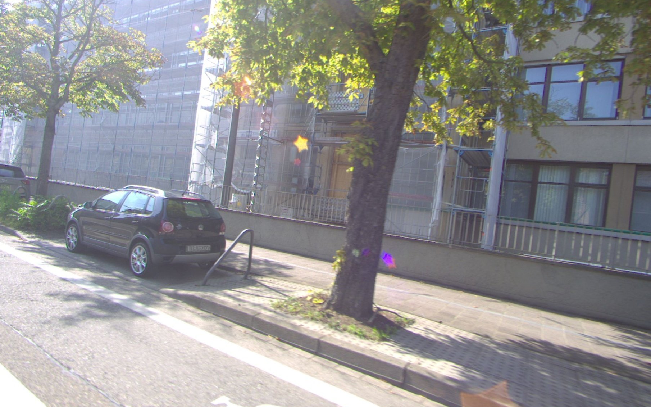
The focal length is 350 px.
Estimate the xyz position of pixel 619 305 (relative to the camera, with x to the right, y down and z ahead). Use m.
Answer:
(5.39, 1.80, 6.42)

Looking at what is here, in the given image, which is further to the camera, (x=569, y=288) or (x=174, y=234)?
(x=569, y=288)

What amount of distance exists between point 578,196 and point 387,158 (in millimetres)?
13967

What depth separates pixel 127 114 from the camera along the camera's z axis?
29.1 meters

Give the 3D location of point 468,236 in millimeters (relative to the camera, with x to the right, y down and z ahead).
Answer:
(6579, 1481, 16277)

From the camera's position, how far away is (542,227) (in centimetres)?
1477

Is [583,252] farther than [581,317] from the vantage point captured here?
Yes

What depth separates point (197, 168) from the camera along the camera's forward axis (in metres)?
19.5

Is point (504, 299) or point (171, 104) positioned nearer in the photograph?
point (504, 299)

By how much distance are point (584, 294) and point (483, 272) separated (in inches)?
70.8

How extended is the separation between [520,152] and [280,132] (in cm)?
1129

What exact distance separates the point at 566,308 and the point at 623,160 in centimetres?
1025

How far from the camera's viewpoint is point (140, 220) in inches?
249

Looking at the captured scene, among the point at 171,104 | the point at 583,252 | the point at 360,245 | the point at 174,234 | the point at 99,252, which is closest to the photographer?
the point at 360,245

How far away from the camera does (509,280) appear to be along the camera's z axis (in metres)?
7.37

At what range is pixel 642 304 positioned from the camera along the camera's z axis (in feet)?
20.5

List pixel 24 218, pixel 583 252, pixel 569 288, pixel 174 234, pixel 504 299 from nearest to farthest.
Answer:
pixel 174 234 < pixel 569 288 < pixel 504 299 < pixel 24 218 < pixel 583 252

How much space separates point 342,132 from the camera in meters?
16.4

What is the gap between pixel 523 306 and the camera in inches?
277

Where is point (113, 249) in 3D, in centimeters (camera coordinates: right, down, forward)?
(-395, 83, 667)

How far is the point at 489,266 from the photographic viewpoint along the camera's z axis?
7579 millimetres

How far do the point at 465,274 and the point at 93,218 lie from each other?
7.85m

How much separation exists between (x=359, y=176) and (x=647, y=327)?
5993 millimetres
